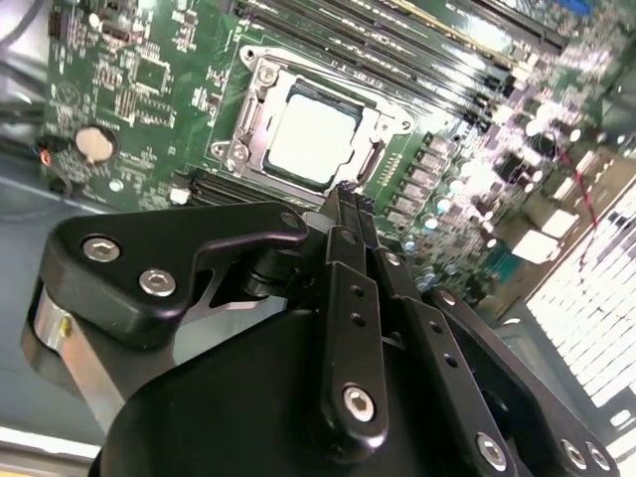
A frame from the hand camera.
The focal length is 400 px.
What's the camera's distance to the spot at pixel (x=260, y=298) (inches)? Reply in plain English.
From the lens, the spot at pixel (x=260, y=298) is about 4.3 in away.
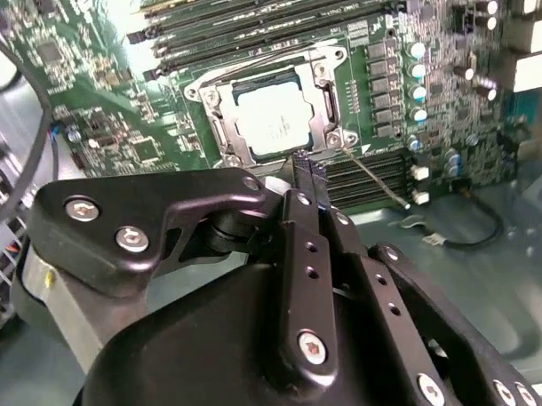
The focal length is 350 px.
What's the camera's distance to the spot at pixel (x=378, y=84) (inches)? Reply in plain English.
From the lens, the spot at pixel (x=378, y=84) is about 8.4 in away.
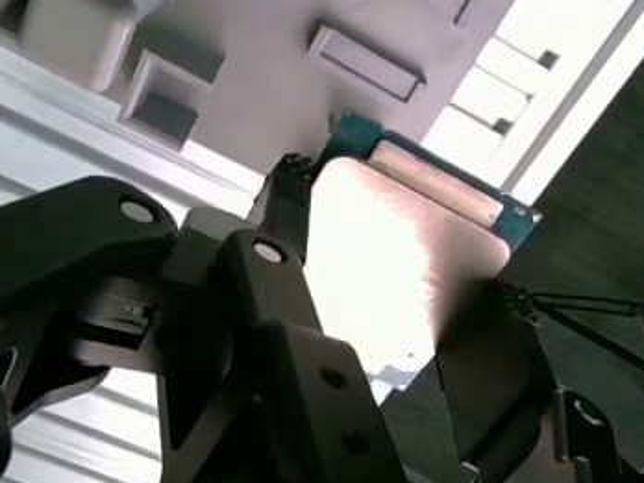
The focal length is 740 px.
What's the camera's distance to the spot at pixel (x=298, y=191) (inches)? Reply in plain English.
From the lens, the spot at pixel (x=298, y=191) is about 5.3 in away.
